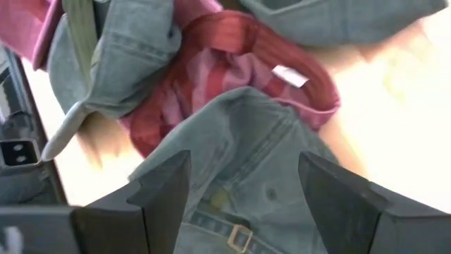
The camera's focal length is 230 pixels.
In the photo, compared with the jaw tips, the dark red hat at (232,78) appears higher.
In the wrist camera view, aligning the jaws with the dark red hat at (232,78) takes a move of 0.3 cm to the left and 2.1 cm up.
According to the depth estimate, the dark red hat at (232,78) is 21.3 cm from the camera.
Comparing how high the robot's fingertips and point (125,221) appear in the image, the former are higher.
